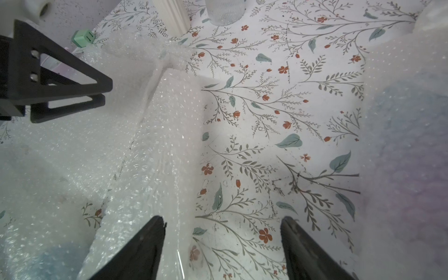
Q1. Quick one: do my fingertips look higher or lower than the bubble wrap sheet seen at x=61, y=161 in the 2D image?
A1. Lower.

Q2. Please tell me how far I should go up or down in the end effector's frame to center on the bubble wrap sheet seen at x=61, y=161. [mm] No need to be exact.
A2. 85 mm down.

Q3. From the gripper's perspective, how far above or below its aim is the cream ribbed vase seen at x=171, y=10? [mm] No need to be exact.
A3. 166 mm up.

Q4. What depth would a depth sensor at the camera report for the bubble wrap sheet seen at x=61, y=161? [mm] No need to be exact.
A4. 299 mm.

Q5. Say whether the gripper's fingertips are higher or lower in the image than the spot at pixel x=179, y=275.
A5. Higher.

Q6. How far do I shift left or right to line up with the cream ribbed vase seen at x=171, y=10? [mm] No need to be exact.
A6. 111 mm left.

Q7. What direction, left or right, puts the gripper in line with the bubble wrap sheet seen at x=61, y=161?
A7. Left.

